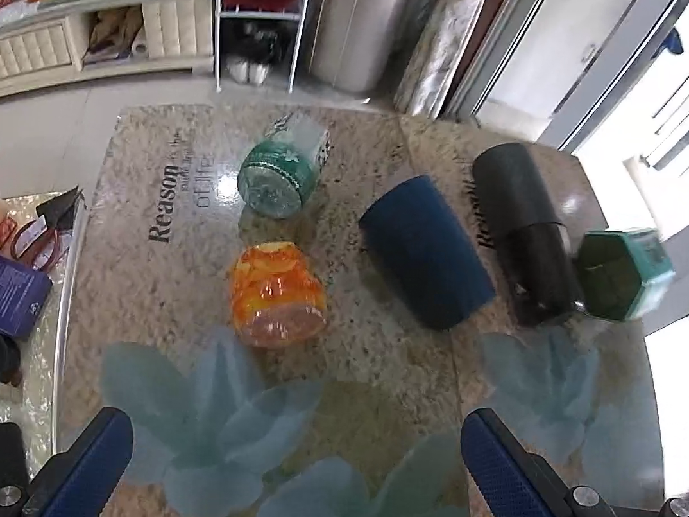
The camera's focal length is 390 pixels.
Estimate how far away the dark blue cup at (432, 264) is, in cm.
29.6
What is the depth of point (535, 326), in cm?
31.2
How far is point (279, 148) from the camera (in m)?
0.29
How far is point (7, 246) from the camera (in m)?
0.58
